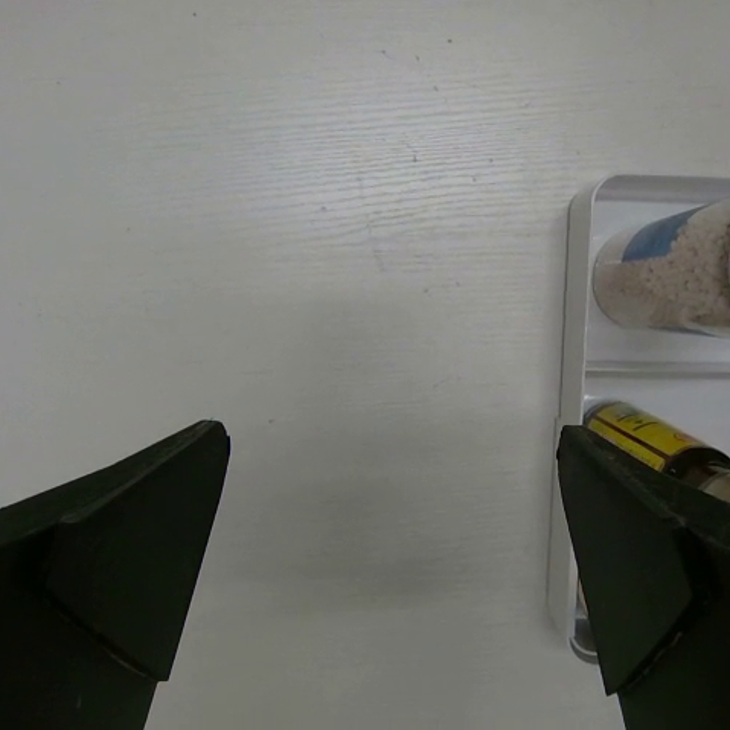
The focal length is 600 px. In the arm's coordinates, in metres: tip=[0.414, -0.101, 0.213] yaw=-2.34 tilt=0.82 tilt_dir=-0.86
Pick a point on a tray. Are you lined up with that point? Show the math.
Tray: at (575, 304)
Spot straight below the gripper: (373, 374)
Error right in the picture ≈ 0.112 m
Error up in the picture ≈ 0.040 m
Picture right, in the arm's axes = (cos(yaw), sin(yaw)) = (cos(-2.34), sin(-2.34)) = (-0.696, -0.718)
Picture up, in the arm's axes = (-sin(yaw), cos(yaw)) = (0.718, -0.696)
Move = error right × picture right + error up × picture up = 0.112 × (-0.696, -0.718) + 0.040 × (0.718, -0.696) = (-0.049, -0.108) m
Goal = tip + move = (0.414, -0.101) + (-0.049, -0.108) = (0.365, -0.209) m
Distance to move = √((-0.049)² + (-0.108)²) = 0.119 m
Lined up (within 0.02 m)? 0.119 ≥ 0.02, so no
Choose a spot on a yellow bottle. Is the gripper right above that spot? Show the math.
Yellow bottle: at (666, 448)
Spot straight below the gripper: (373, 374)
Error right in the picture ≈ 0.127 m
Error up in the picture ≈ -0.026 m
Picture right, in the arm's axes = (cos(yaw), sin(yaw)) = (cos(-2.34), sin(-2.34)) = (-0.696, -0.718)
Picture up, in the arm's axes = (-sin(yaw), cos(yaw)) = (0.718, -0.696)
Move = error right × picture right + error up × picture up = 0.127 × (-0.696, -0.718) + (-0.026) × (0.718, -0.696) = (-0.107, -0.073) m
Goal = tip + move = (0.414, -0.101) + (-0.107, -0.073) = (0.307, -0.174) m
Distance to move = √((-0.107)² + (-0.073)²) = 0.130 m
Lined up (within 0.02 m)? 0.130 ≥ 0.02, so no
